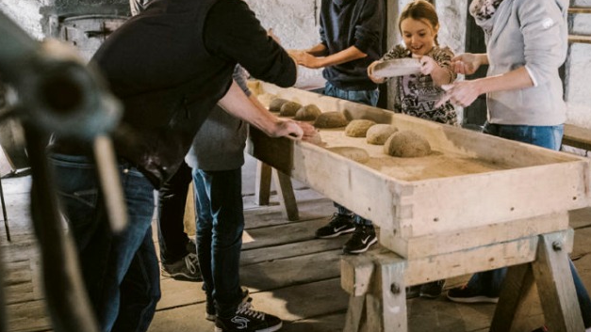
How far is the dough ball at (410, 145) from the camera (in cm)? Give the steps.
Endpoints: (384, 145), (430, 145)
Real size ~ 18.5 cm
Apparent size = 430 - 384 = 46 px
Focal length ~ 650 px
Depth = focal length * real size / apparent size = 650 * 18.5 / 46 = 261.4 cm
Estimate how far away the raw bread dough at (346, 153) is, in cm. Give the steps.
Endpoints: (328, 147), (367, 160)
Real size ~ 16.5 cm
Apparent size = sqrt((367 - 328)**2 + (160 - 147)**2) = 41 px
Depth = focal length * real size / apparent size = 650 * 16.5 / 41 = 261.6 cm
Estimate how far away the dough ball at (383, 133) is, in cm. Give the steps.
Endpoints: (367, 130), (397, 130)
Real size ~ 13.3 cm
Apparent size = 397 - 367 = 30 px
Depth = focal length * real size / apparent size = 650 * 13.3 / 30 = 288.2 cm
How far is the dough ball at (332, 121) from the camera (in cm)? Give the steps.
Endpoints: (313, 123), (348, 122)
Real size ~ 17.4 cm
Apparent size = sqrt((348 - 313)**2 + (123 - 122)**2) = 35 px
Depth = focal length * real size / apparent size = 650 * 17.4 / 35 = 323.1 cm
